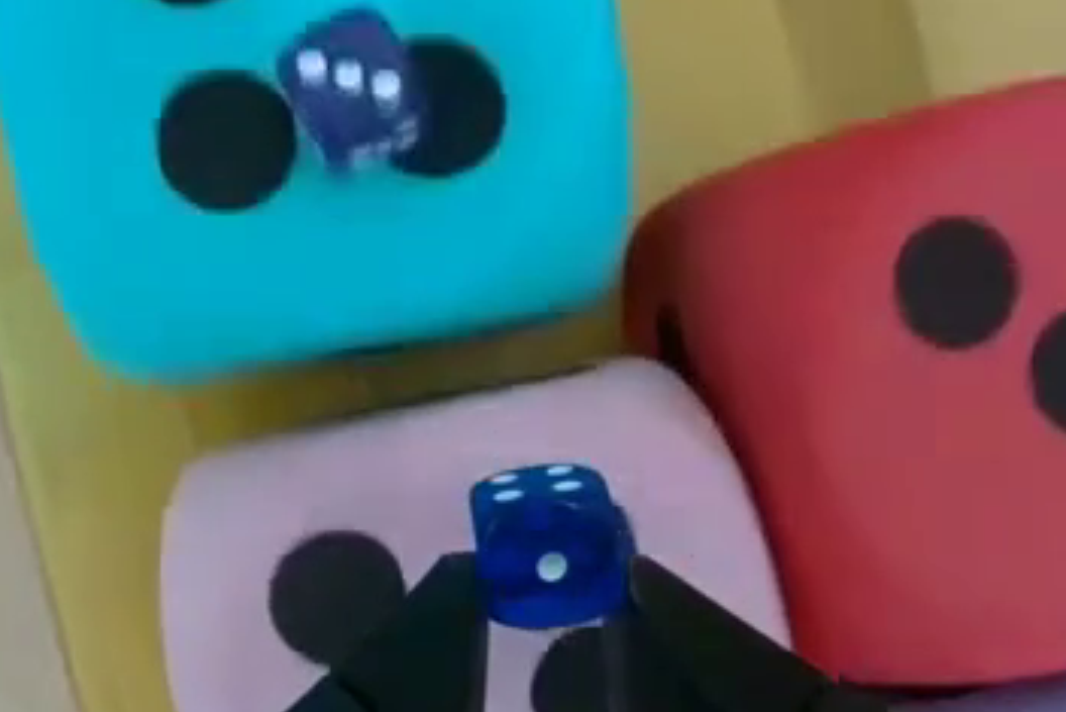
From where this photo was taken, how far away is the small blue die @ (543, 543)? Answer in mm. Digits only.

99

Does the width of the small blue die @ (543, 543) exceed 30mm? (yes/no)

no

